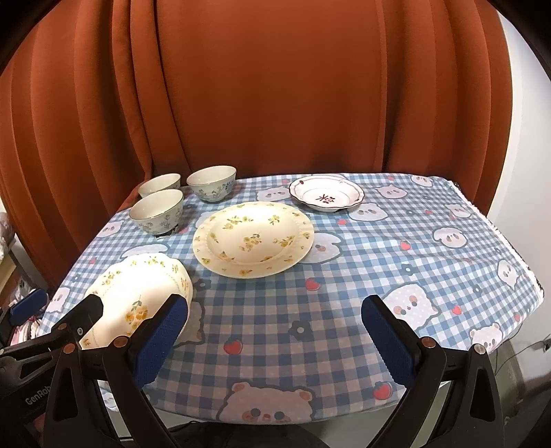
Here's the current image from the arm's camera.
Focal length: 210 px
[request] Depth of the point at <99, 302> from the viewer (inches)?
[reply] 4.3 in
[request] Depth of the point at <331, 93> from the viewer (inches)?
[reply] 17.8 in
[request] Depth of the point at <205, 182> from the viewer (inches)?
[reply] 20.7 in
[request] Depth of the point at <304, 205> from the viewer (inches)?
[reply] 18.9 in
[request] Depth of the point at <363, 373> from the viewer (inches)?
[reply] 7.3 in
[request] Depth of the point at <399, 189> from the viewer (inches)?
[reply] 21.3 in
